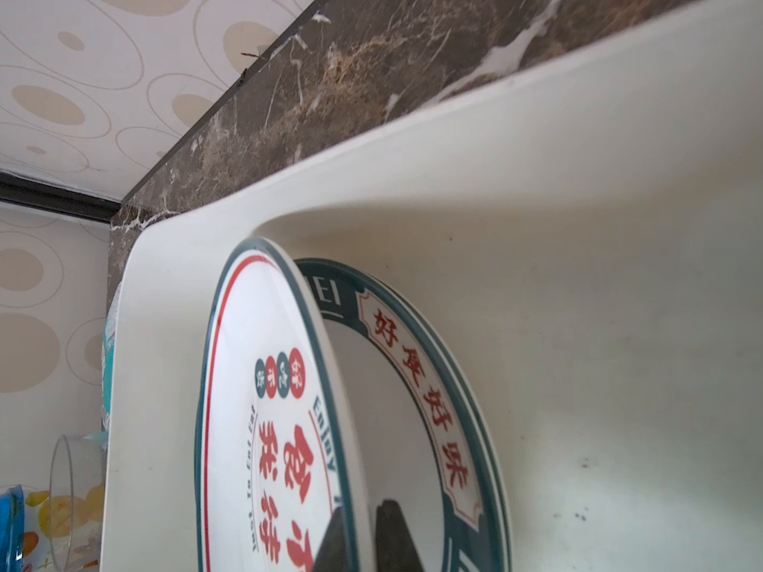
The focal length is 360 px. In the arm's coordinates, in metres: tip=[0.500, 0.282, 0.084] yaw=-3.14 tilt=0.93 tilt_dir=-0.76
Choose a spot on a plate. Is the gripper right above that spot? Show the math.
Plate: at (458, 540)
Spot straight below the gripper: (441, 485)
Offset right in the picture ≈ 0.006 m
Offset up in the picture ≈ -0.014 m
Picture right, in the arm's axes = (cos(yaw), sin(yaw)) = (cos(-3.14), sin(-3.14)) = (-1.000, -0.002)
Picture up, in the arm's axes = (-sin(yaw), cos(yaw)) = (0.002, -1.000)
Move = offset right × picture right + offset up × picture up = 0.006 × (-1.000, -0.002) + (-0.014) × (0.002, -1.000) = (-0.006, 0.014) m
Goal = tip + move = (0.500, 0.282) + (-0.006, 0.014) = (0.494, 0.296) m
Length of the move = √((-0.006)² + 0.014²) = 0.015 m
Lined up (within 0.02 m)? 0.015 < 0.02, so yes
